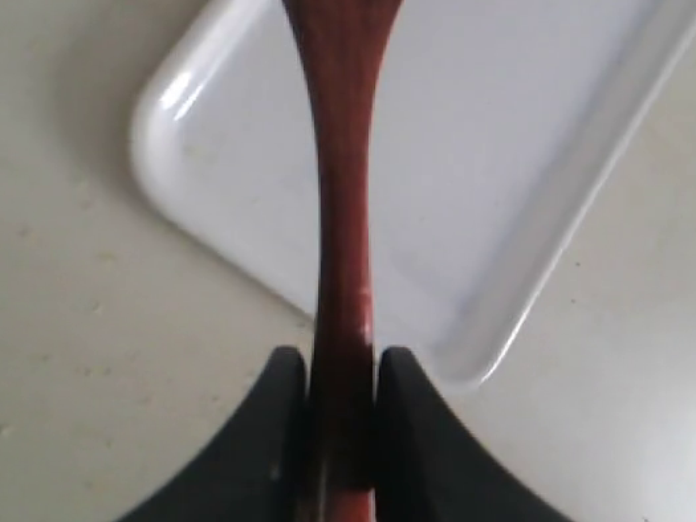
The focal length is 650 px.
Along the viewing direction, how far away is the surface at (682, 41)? The surface at (682, 41) appears at a camera distance of 33.3 cm.
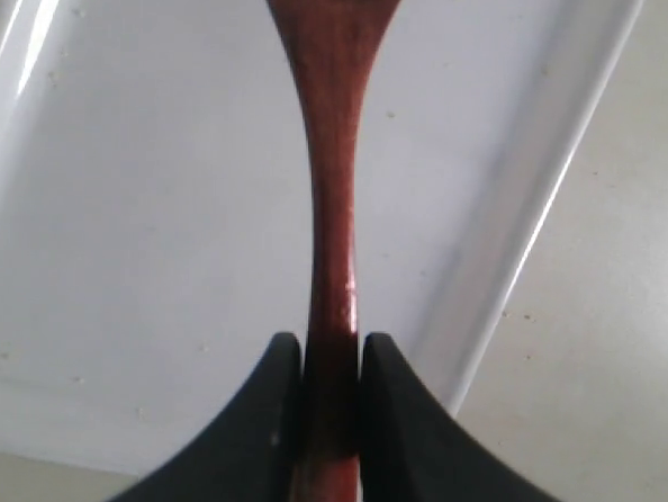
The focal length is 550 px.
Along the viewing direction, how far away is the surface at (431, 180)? The surface at (431, 180) appears at a camera distance of 20.8 cm.
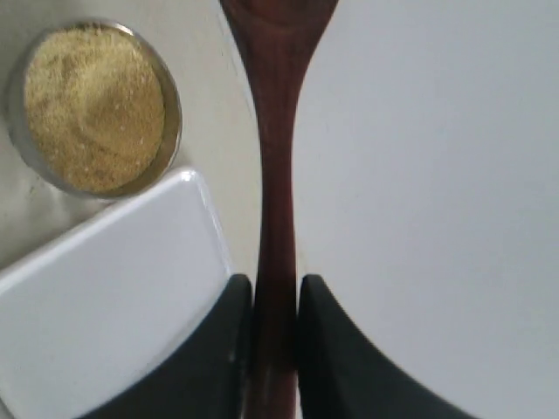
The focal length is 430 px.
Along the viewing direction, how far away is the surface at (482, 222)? The surface at (482, 222) appears at a camera distance of 49.1 cm.
